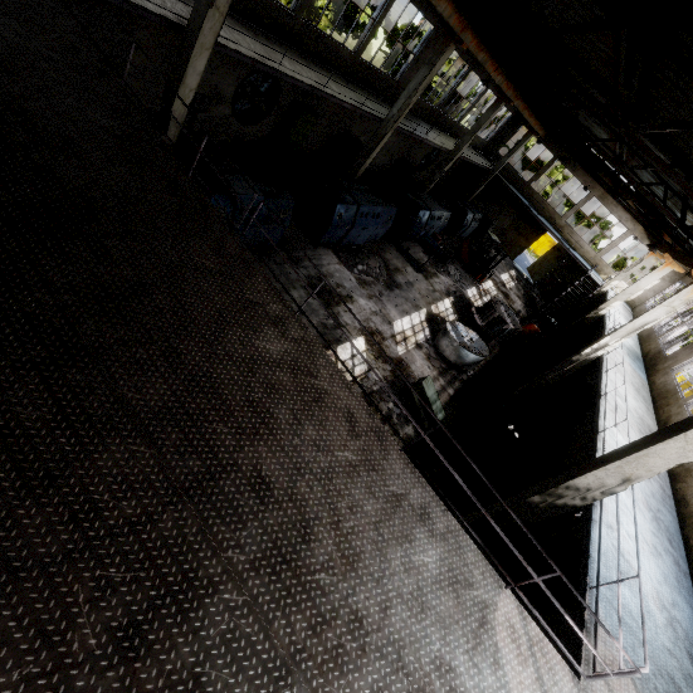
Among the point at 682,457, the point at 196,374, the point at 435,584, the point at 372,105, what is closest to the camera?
the point at 196,374

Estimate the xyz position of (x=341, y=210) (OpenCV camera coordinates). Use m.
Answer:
(-0.24, -5.08, 15.16)

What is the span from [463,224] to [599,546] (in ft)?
84.2

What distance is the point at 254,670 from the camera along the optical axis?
2.56 meters

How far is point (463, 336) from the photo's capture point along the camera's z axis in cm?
1660

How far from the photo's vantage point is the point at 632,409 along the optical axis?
13.1 meters

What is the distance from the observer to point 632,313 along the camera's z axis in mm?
31328

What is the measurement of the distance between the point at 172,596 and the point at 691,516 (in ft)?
36.9

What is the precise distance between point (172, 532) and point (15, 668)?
979mm

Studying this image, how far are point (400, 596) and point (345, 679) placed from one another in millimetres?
881

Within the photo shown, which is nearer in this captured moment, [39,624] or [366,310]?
[39,624]

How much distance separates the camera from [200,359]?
3787 mm

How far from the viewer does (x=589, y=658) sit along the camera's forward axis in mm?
4662

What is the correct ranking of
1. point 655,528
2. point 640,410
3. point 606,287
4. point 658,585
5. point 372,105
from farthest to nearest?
point 606,287 > point 372,105 > point 640,410 > point 655,528 > point 658,585

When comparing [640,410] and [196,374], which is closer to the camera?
[196,374]

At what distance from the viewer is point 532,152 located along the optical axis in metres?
37.0

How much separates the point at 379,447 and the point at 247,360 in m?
1.79

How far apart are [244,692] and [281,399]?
2.32 m

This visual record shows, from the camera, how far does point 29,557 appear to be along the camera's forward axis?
7.22 feet

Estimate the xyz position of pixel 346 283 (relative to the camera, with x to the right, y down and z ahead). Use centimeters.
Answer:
(-5, -237, 1528)

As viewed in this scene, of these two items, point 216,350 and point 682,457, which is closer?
point 216,350

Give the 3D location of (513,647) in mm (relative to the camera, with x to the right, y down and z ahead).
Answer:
(1661, 3011, 4057)

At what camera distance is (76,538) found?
2382 mm
